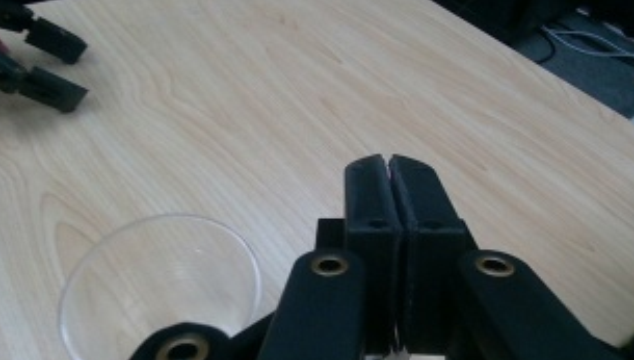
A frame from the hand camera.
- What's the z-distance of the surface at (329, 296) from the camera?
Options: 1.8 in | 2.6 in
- 2.6 in
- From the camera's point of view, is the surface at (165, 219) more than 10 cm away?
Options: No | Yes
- Yes
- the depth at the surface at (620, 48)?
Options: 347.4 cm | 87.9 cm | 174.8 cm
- 174.8 cm
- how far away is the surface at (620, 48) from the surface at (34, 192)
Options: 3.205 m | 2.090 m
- 2.090 m
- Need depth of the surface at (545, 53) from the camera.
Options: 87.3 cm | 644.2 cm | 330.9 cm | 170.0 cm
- 170.0 cm
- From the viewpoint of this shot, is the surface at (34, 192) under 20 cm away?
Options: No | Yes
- No
